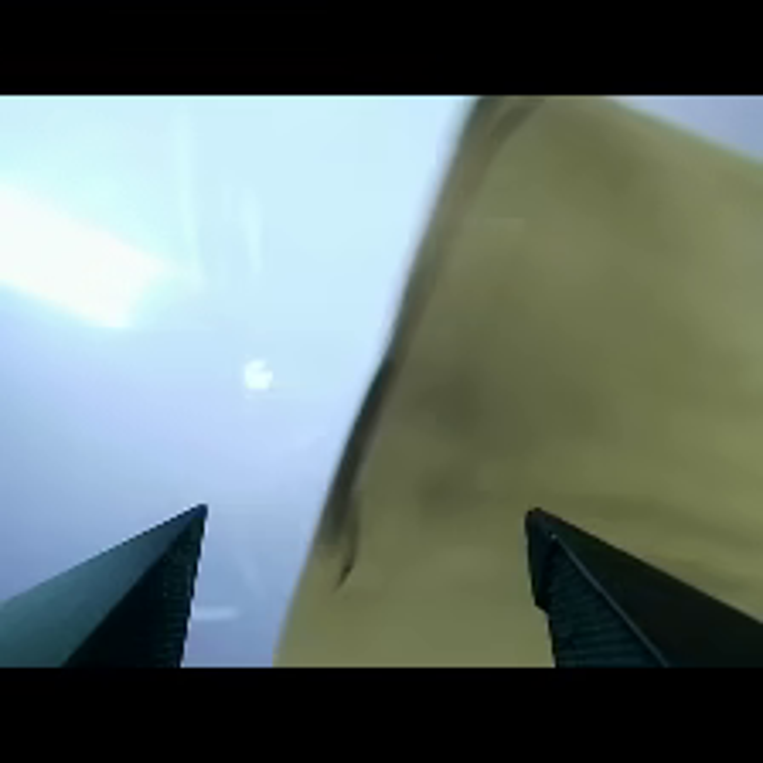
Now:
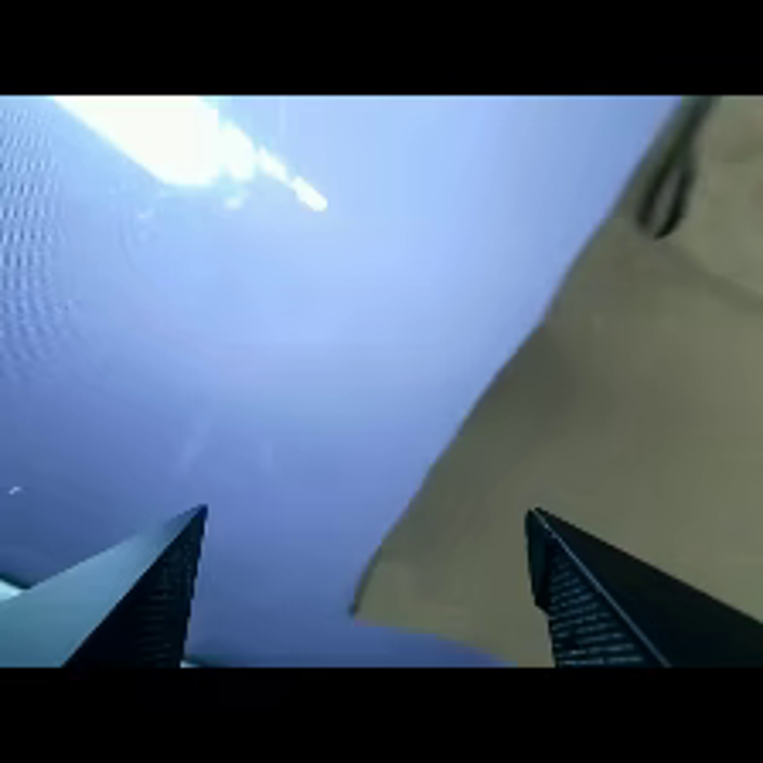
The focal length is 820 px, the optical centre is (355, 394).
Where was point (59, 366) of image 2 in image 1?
out of view
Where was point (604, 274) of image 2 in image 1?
[333, 585]
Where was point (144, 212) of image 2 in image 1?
out of view
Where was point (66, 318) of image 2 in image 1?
out of view
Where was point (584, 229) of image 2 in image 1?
[301, 557]
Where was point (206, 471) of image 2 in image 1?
out of view
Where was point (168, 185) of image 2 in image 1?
out of view
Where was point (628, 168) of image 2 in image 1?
[321, 503]
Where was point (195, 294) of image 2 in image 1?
out of view
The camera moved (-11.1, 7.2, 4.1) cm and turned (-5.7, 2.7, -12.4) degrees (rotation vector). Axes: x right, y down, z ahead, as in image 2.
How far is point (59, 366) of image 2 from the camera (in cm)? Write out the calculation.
In image 1: out of view, so can't triangulate
Depth ≈ 25.0 cm
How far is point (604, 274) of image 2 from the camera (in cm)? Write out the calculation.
In image 1: (333, 585)
Lens distortion: small
Corrected for the turn = (333, 585) rotated by (5.7, -2.7, 12.4) degrees = (264, 489)
Shift in x = 264 - 604 = -340 px
Pixels from centre = 264 - 355 = -91 px
Depth = (focal length * move right - pixels from centre * move ahead) / shift = (820 * (-11.1) - (-91) * 4.1) / (-340) = (-9102 - (-373.1)) / (-340) = -8728.9 / (-340) = 25.7 cm
